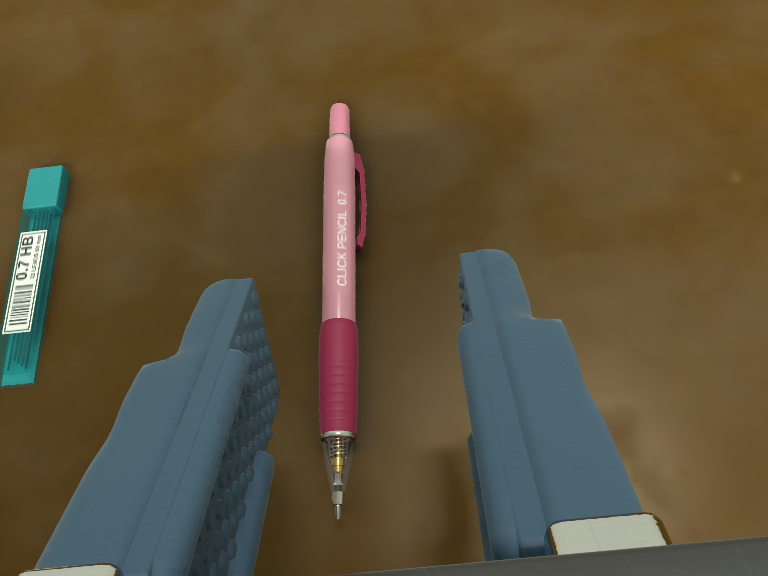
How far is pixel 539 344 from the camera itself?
0.365 ft

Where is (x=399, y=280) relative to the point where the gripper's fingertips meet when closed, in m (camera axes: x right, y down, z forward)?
(0.009, -0.010, 0.089)

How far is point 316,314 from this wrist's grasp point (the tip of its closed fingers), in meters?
0.089

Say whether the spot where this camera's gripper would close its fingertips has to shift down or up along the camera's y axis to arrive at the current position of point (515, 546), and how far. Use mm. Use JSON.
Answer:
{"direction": "down", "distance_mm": 21}

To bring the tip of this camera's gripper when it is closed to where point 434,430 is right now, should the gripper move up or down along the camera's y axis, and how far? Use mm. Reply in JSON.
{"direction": "down", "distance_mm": 35}

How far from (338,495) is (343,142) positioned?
12.0cm

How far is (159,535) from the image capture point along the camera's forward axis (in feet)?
0.287

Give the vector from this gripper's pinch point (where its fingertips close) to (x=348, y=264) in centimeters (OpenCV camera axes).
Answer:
(-0.7, -1.5, 8.3)

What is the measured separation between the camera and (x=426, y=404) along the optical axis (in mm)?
223

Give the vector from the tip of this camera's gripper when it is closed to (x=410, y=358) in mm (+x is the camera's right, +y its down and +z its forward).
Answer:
(12, 14, 77)

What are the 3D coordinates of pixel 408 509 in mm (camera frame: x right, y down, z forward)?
(7, 63, 210)

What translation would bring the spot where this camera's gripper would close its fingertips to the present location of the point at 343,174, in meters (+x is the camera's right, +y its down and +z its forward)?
(-0.010, -0.046, 0.098)

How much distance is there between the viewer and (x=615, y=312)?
22.9 cm

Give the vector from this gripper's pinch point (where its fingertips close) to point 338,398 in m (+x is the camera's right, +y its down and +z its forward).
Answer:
(-0.009, 0.025, 0.062)

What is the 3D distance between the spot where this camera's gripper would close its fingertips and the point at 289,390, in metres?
0.085

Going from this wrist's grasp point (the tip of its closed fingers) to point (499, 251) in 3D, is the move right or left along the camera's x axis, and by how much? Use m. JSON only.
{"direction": "right", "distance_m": 0.026}

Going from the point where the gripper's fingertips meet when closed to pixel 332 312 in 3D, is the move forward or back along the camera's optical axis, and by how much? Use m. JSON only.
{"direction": "forward", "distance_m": 0.075}

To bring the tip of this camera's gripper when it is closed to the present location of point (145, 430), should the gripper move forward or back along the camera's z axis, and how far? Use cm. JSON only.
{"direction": "back", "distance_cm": 4.8}
